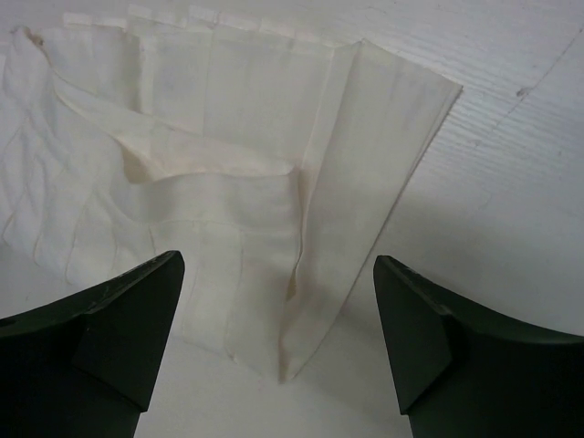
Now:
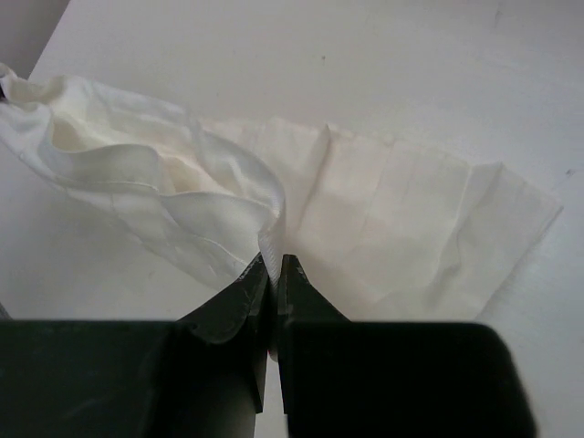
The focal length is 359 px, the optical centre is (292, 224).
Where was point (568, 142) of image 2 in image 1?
[521, 42]
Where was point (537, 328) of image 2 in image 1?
hidden
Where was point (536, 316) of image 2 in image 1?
hidden
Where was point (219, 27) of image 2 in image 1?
out of view
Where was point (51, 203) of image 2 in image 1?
out of view
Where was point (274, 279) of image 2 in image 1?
on the gripper
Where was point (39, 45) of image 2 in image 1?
out of view
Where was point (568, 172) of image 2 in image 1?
[521, 97]
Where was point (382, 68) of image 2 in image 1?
out of view
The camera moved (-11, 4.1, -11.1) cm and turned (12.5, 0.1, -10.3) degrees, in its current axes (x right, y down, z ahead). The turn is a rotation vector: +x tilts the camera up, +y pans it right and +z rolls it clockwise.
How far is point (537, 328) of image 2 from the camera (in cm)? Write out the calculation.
In image 1: hidden, so can't triangulate
Estimated depth ≈ 28.5 cm
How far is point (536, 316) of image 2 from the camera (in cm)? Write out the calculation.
In image 1: hidden, so can't triangulate
Estimated depth ≈ 28.6 cm
